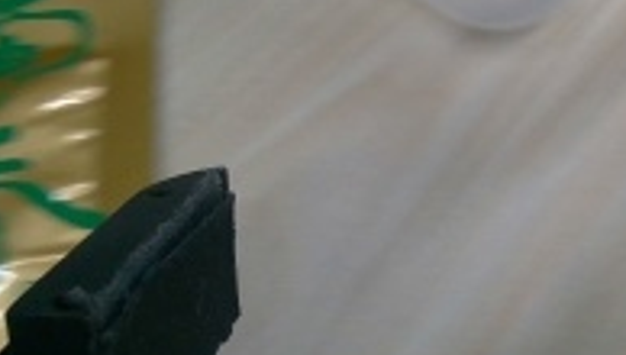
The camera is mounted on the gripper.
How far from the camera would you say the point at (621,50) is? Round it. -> 18 centimeters
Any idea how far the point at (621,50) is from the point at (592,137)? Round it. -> 3 centimeters
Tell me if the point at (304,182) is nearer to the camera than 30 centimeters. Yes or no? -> Yes
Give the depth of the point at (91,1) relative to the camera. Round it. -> 21 centimeters
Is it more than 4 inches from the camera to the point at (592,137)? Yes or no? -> Yes
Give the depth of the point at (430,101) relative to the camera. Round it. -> 18 centimeters
